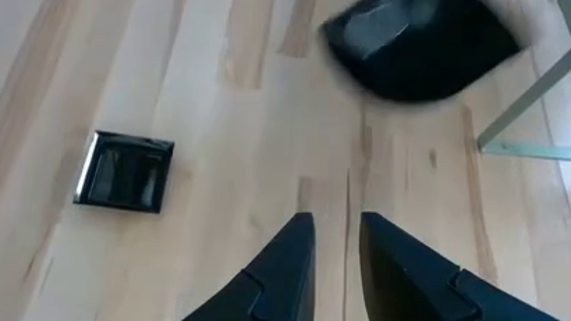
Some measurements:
Camera-to-point at (x=243, y=107) range in cm? Number only.
Answer: 41.3
Is the point at (x=48, y=43) in excess of 21 cm from the lens?
Answer: Yes
Please tell me the depth of the point at (x=275, y=17) as seen from the camera. Measure in cm. Number only.
Answer: 47.0
How far is the point at (x=259, y=260) from where the picture was taken in cm? Number only.
Answer: 7.9
